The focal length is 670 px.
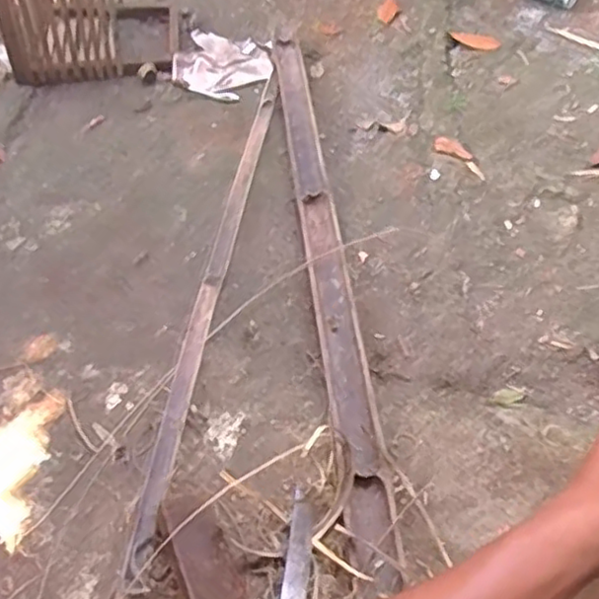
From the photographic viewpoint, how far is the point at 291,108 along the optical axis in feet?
4.51

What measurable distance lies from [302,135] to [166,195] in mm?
299

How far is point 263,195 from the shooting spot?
1220 millimetres

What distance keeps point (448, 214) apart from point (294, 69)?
526 mm

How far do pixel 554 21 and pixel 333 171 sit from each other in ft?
2.70

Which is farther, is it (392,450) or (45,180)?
(45,180)

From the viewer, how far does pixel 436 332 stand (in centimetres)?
103.5

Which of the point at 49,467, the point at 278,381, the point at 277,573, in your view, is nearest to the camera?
the point at 277,573

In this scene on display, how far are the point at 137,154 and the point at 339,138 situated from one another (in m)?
0.41

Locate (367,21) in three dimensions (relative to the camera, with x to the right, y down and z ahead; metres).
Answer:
(0.168, -0.685, 1.613)

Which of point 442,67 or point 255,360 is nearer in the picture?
point 255,360

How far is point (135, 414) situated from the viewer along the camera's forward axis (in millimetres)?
942

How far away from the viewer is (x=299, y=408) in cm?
95.7

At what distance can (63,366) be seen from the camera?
100.3 centimetres

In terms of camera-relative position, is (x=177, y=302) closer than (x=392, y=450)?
No

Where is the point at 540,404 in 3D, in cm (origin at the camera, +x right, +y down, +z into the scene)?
(34.2, 14.8, 96.6)

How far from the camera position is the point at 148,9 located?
162.5 cm

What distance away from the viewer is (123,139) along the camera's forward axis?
1335 millimetres

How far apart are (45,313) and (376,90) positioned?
840 millimetres

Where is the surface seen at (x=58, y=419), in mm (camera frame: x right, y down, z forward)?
(-340, 169, 949)

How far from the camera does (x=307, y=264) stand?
3.558ft

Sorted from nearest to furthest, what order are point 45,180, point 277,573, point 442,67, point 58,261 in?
point 277,573, point 58,261, point 45,180, point 442,67

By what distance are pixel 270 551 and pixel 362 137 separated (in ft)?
2.71
